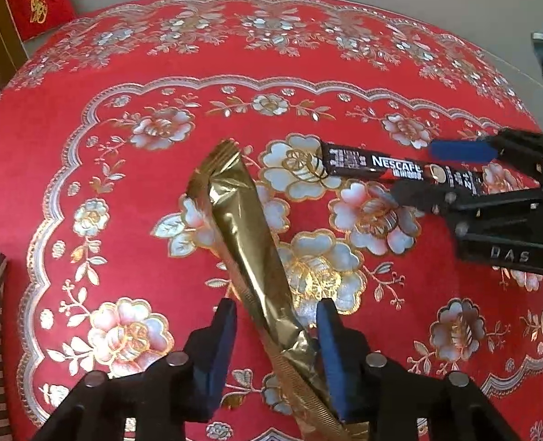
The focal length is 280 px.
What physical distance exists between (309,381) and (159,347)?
0.076 metres

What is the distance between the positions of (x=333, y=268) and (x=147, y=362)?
11.1 centimetres

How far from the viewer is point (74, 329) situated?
11.9 cm

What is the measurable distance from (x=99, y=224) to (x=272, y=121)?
13.9 centimetres

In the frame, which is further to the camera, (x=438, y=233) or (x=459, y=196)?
(x=438, y=233)

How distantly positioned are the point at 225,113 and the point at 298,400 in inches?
7.46

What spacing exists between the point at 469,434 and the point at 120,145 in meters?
0.234

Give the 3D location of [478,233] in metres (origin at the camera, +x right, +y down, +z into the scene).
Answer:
(0.097, 0.004, 0.106)

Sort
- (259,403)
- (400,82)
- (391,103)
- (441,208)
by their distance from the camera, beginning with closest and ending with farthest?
1. (259,403)
2. (441,208)
3. (391,103)
4. (400,82)

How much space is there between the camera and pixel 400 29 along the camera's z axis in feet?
1.107

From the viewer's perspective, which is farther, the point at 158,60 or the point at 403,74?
the point at 403,74

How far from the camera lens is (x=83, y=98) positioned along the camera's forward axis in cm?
20.4

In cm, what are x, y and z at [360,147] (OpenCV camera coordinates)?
(6.5, -5.4, 19.6)

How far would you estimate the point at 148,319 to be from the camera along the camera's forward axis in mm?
128

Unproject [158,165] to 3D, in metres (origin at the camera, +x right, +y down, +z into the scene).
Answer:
(-0.073, -0.036, 0.172)

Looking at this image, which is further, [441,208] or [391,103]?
[391,103]

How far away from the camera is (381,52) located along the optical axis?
277mm

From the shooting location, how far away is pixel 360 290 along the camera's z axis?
0.146 m

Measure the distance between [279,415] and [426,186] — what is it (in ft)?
0.489

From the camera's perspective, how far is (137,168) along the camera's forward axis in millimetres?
169

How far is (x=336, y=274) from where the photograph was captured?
149 mm

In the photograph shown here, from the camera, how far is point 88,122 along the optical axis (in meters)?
0.189

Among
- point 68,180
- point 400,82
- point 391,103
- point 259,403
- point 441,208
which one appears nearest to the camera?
point 259,403
